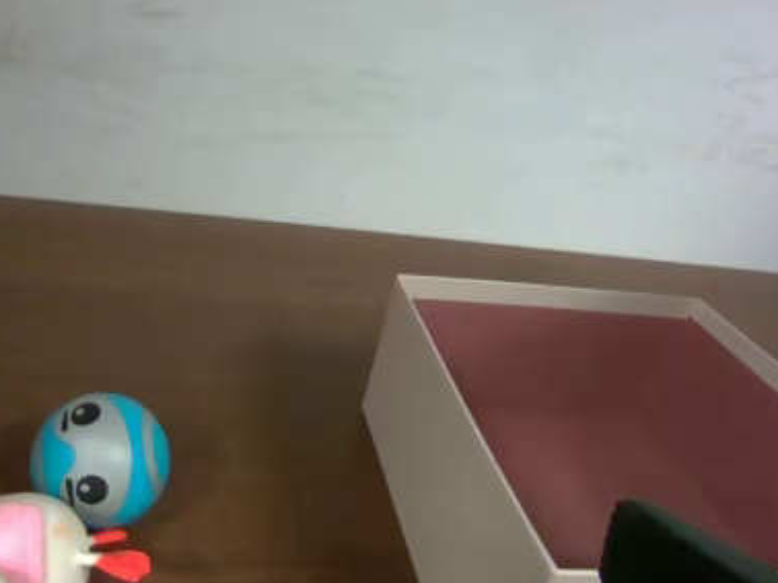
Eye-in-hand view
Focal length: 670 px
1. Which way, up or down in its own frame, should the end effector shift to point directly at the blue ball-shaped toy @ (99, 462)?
It's down.
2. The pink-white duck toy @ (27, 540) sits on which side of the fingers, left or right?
Left, as far as I can tell.
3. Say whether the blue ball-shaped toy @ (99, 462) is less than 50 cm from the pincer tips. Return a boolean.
true
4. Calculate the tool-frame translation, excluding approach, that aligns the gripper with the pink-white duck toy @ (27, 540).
Shift 0.092 m left and 0.106 m down.
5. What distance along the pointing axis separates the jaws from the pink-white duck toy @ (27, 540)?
0.102 m ahead.
